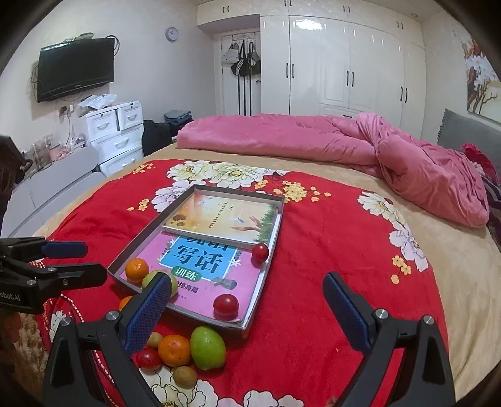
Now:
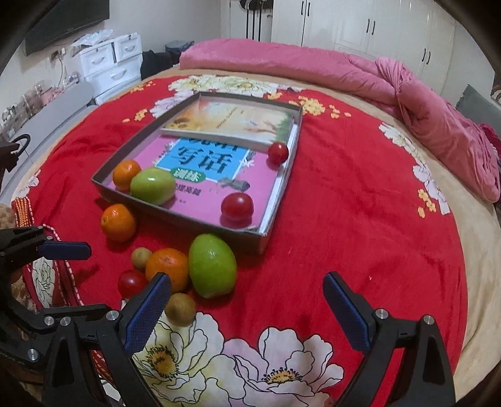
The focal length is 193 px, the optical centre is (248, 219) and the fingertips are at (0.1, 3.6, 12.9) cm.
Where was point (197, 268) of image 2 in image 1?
[196, 350]
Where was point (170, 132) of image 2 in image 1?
[170, 229]
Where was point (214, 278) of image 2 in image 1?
[209, 358]
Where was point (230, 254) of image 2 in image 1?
[220, 341]
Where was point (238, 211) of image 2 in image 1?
[226, 309]
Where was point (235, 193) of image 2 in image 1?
[223, 294]
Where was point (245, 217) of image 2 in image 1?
[231, 313]
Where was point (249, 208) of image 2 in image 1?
[234, 306]
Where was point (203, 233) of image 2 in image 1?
[200, 325]
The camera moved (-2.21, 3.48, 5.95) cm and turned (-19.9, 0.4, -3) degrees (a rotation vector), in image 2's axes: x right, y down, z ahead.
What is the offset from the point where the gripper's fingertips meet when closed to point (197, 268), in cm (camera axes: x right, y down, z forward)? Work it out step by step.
In image 1: (196, 350)
Lens distortion: too large to triangulate
Depth ≈ 14.0 cm
Right of the camera ≈ -3.9 cm
Down from the camera ≈ 3.7 cm
Offset = (right, down, depth) - fingertips = (-3.9, 3.7, 14.0) - (0.1, 3.6, 12.9) = (-4.0, 0.1, 1.1) cm
Is that point where the fingertips would close? maybe
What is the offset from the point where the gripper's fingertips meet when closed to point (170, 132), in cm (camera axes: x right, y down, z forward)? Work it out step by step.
In image 1: (170, 229)
Lens distortion: too large to triangulate
Depth ≈ 27.2 cm
Right of the camera ≈ -12.6 cm
Down from the camera ≈ -14.1 cm
Offset = (right, down, depth) - fingertips = (-12.6, -14.1, 27.2) - (0.1, 3.6, 12.9) = (-12.7, -17.7, 14.3) cm
Is that point where the fingertips would close? no
